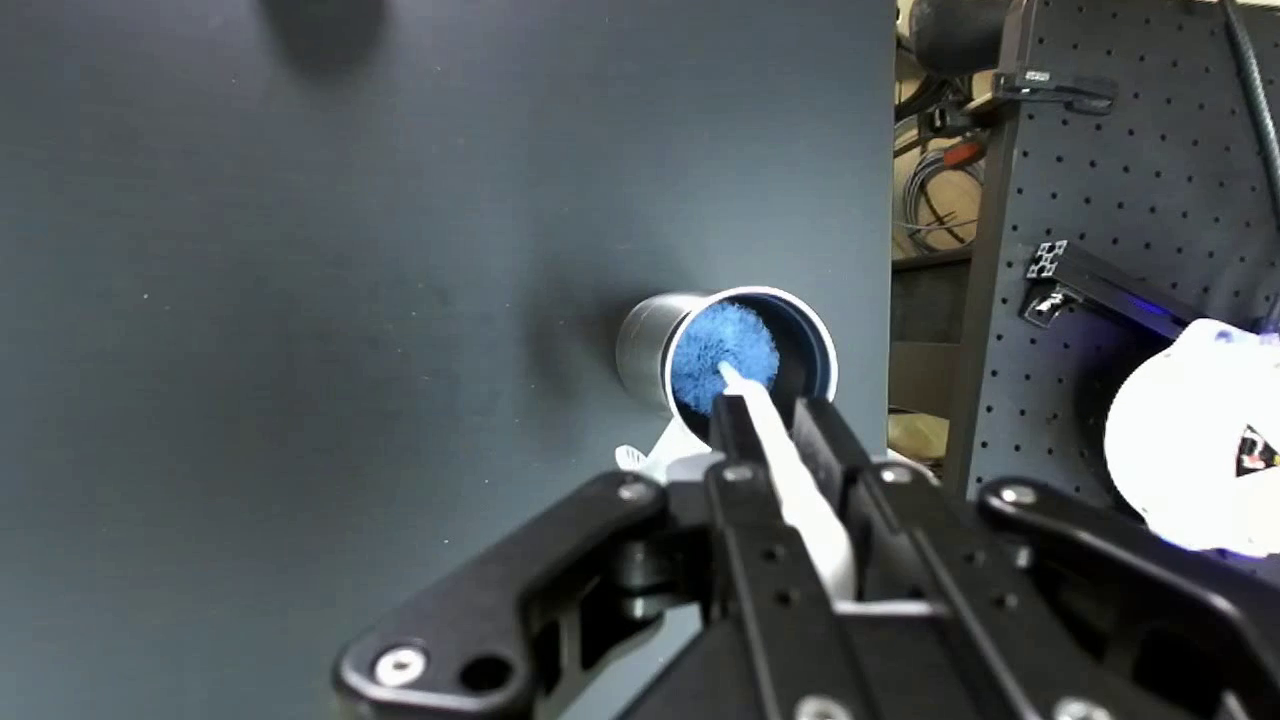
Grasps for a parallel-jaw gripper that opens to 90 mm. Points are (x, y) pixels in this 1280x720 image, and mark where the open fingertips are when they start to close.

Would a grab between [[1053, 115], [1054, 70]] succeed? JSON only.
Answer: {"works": true}

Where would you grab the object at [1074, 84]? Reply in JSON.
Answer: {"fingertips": [[1053, 57], [1054, 126]]}

